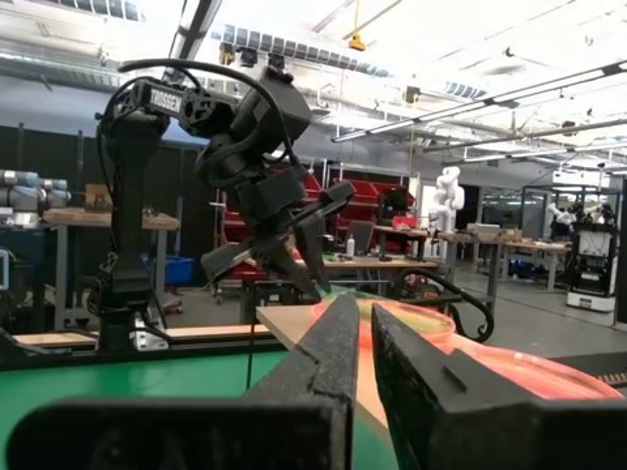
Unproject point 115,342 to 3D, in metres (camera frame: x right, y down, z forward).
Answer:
(-0.327, 0.178, 0.697)

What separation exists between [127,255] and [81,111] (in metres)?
4.89

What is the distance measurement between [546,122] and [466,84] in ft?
5.12

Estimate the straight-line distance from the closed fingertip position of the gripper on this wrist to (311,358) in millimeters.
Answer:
40

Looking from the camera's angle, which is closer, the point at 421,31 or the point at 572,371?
the point at 572,371

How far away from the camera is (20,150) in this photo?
3.65 m

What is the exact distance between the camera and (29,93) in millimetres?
4567

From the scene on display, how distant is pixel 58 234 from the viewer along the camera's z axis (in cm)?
248.2

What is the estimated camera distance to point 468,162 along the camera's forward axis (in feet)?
18.29

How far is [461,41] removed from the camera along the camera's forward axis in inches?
160.57

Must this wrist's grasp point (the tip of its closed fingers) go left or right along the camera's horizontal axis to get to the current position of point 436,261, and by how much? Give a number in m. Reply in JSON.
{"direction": "right", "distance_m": 1.099}

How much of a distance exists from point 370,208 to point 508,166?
2253 millimetres

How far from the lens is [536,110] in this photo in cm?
525.6

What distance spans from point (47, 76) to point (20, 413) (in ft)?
16.67

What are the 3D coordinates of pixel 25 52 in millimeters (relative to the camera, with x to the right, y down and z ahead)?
(-2686, -1698, 3926)

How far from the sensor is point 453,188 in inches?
137.87

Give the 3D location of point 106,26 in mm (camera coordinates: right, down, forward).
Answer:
(-1819, -1829, 3699)

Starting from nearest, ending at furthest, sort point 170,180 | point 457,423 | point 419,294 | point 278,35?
point 457,423 < point 419,294 < point 278,35 < point 170,180

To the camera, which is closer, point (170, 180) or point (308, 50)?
point (308, 50)

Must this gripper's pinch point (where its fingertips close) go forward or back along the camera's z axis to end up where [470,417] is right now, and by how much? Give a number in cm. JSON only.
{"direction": "back", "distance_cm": 5.9}

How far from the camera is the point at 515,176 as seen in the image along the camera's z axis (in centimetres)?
576.7

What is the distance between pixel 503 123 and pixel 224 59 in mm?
3547

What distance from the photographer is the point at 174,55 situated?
3.30m

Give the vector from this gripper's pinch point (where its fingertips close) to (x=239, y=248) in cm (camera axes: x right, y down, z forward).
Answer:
(-8.6, -0.5, 32.1)

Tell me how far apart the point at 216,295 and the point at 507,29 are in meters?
3.74

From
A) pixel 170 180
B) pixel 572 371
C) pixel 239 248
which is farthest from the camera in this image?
pixel 170 180

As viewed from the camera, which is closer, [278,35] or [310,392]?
[310,392]
